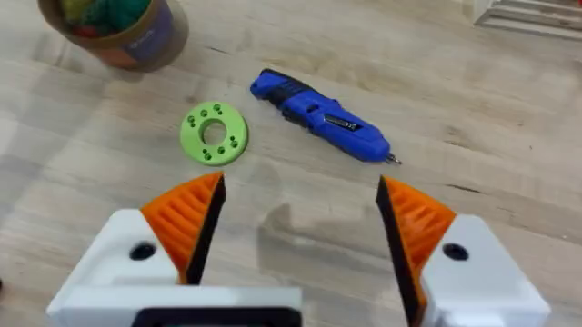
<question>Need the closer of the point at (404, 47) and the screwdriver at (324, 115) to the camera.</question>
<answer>screwdriver at (324, 115)</answer>
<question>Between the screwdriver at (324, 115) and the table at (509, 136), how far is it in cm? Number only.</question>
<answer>23.4</answer>
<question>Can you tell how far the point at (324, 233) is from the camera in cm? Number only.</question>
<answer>38.2</answer>
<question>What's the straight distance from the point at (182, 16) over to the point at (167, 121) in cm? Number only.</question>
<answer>14.3</answer>
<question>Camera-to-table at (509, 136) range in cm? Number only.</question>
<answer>40.6</answer>
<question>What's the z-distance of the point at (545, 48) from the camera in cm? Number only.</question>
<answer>43.1</answer>
